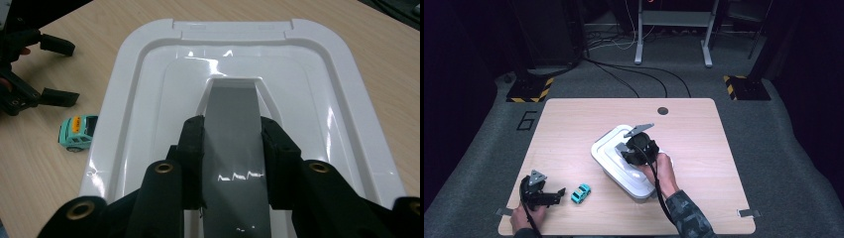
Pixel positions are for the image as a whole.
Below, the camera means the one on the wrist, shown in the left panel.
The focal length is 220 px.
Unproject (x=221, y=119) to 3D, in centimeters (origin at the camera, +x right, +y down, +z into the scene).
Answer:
(0.5, 0.0, 9.6)

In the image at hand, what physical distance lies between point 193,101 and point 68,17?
36.8 cm

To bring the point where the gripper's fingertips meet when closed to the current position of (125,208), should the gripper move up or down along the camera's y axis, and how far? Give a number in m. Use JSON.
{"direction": "down", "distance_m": 0.018}

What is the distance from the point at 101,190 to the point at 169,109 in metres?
0.06

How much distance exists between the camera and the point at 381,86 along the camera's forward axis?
30.0cm

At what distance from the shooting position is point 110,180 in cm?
10.4

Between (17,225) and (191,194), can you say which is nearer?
(191,194)

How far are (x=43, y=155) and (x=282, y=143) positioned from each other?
0.968 feet

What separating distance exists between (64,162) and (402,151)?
16.10 inches

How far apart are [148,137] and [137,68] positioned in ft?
0.19

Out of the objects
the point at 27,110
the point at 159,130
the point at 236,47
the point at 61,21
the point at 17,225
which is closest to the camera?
the point at 159,130

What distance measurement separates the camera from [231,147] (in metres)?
0.09

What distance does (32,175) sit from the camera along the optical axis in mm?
251

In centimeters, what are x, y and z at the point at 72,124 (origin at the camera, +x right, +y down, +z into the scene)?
(-15.2, 0.5, 23.8)

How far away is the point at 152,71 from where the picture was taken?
0.532 feet

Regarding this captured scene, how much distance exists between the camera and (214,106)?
0.10m

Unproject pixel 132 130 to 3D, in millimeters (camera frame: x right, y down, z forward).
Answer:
(-48, 7, 134)

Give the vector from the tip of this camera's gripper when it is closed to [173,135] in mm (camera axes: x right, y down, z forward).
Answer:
(-31, 1, 20)

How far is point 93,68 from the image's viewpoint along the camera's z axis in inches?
12.79

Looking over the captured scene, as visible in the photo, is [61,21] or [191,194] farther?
[61,21]

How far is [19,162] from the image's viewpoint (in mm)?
258

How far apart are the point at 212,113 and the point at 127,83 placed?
0.260 ft

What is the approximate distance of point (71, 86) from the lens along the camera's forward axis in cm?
31.2

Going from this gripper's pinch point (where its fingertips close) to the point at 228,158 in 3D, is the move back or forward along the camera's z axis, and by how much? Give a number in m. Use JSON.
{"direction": "back", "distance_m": 0.027}

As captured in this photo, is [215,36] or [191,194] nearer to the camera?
[191,194]

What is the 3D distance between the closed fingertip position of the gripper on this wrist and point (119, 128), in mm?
63

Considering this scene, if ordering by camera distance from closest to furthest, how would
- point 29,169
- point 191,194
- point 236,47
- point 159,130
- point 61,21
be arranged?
point 191,194
point 159,130
point 236,47
point 29,169
point 61,21
